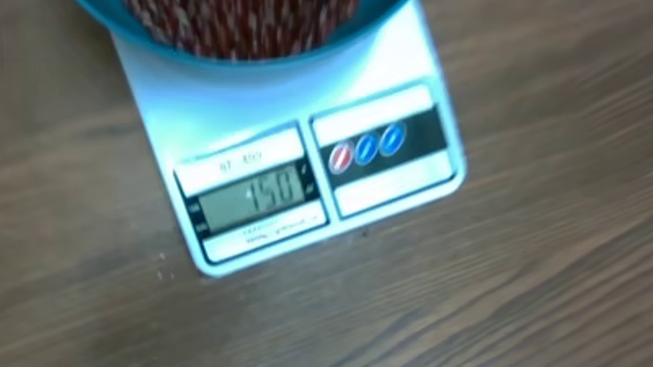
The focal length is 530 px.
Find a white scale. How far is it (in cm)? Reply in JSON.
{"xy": [306, 149], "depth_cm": 27.5}
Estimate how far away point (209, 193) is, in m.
0.274
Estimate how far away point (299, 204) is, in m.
0.279
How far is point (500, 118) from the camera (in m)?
0.301
